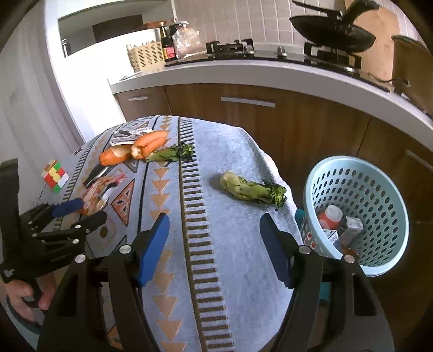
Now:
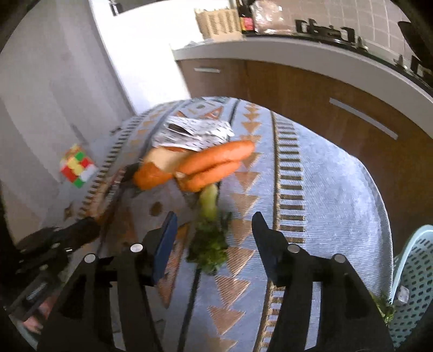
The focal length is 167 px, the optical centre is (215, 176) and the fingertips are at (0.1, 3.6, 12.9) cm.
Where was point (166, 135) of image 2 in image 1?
[118, 138]
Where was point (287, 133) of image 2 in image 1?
[186, 124]
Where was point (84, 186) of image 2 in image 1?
[61, 190]
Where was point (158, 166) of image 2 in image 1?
[115, 154]
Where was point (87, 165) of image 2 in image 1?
[62, 174]
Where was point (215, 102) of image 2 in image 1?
[144, 120]
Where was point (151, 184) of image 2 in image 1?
[114, 162]
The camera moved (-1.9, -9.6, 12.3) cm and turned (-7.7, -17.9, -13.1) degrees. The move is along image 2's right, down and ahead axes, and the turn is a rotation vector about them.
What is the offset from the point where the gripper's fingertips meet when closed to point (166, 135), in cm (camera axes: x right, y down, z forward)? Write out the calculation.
Same point in image 1: (118, 138)
Lens distortion: too large to triangulate
Depth by eye ~ 16.8 cm
Right of the camera ~ -5.2 cm
Down from the camera ~ -4.3 cm
From the fingertips = (right, down, depth) - fingertips = (-5.2, -4.3, 16.8) - (0.1, 3.6, 12.9) = (-5.3, -7.9, 3.9) cm
Between the fingers? no
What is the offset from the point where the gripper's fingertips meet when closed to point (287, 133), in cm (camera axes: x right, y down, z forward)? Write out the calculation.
Same point in image 1: (186, 124)
Lens distortion: small
With the camera's turn undone = (186, 124) rotated by (7.7, 17.9, 13.1) degrees = (254, 98)
Disparity in y = 98 - 133 = -35 px
Pixels from centre = 98 - 176 = -78 px
Depth = (focal length * move down - pixels from centre * move ahead) / disparity = (167 * (-9.6) - (-78) * 12.3) / (-35) = (-1603.2 - (-959.4)) / (-35) = -643.8 / (-35) = 18.4 cm
Right of the camera ~ 8.7 cm
Down from the camera ~ -5.1 cm
From the fingertips = (right, down, depth) - fingertips = (8.7, -5.1, 18.4) - (0.1, 3.6, 12.9) = (8.6, -8.7, 5.5) cm
Between the fingers? no
